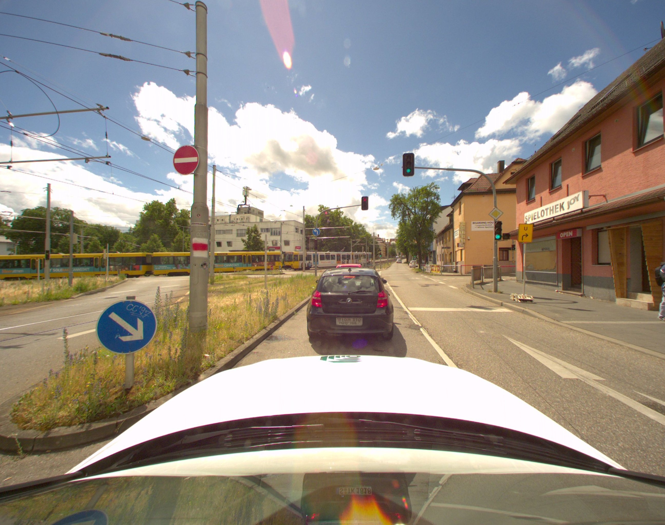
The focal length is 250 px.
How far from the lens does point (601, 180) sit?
897 centimetres

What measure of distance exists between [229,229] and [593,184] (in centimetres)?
7760

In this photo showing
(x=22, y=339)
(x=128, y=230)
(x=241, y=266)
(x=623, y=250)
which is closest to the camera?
(x=22, y=339)

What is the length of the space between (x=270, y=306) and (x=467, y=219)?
2566cm

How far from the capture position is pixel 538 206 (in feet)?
42.8

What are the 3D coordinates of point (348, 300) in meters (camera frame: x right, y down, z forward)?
(0.21, 0.70, 4.45)

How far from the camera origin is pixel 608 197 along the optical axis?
8673 mm

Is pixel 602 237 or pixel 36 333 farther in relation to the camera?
pixel 602 237

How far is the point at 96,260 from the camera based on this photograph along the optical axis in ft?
109

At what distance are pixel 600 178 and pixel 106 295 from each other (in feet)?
71.3

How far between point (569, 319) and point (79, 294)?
1916cm

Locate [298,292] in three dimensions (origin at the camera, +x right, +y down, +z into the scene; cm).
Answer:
(-168, 133, 1074)

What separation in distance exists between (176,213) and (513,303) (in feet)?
276

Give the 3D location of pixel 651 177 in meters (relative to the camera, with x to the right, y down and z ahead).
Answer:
(9.11, -2.38, 7.22)

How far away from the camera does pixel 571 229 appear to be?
33.4 ft

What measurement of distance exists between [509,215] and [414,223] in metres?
13.1

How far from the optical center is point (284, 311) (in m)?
6.99

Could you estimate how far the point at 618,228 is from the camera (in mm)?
8144

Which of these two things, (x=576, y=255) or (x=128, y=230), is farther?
(x=128, y=230)

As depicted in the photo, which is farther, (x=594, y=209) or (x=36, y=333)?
(x=594, y=209)

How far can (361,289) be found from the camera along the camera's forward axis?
14.6 ft

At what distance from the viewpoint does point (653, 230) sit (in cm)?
699

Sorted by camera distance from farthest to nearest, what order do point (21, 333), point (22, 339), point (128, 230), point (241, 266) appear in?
point (128, 230) > point (241, 266) > point (21, 333) > point (22, 339)
